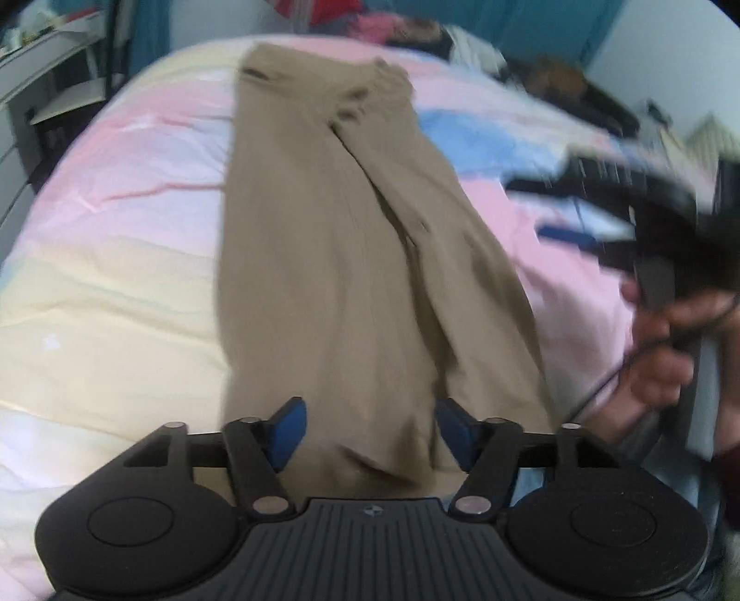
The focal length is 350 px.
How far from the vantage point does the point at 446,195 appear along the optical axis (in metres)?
0.324

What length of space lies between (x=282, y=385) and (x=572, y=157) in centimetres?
22.0

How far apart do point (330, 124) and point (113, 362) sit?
1.097 feet

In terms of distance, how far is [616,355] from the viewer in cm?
30.9

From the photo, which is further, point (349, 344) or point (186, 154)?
point (186, 154)

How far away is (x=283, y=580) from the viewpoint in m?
0.042

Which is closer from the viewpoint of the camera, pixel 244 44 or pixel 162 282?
pixel 162 282

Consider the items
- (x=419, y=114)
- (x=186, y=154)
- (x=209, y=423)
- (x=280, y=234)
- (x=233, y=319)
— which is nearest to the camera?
(x=209, y=423)

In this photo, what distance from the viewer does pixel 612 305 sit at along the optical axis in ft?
1.130

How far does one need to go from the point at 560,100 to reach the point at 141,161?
4.907ft

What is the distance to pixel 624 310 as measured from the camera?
350mm

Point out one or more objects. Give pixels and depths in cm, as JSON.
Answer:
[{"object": "tan trousers", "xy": [352, 259], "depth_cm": 25.0}, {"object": "pastel bed", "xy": [116, 287], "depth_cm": 19.8}]

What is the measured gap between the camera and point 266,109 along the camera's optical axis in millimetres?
348

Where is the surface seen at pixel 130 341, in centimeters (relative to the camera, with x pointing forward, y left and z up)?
(18.2, 15.6, -1.2)

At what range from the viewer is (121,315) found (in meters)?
0.189

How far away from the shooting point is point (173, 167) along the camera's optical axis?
27.3cm

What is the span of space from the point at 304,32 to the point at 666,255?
1521 millimetres

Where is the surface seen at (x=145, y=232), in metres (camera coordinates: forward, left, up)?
(0.229, 0.184, 0.072)
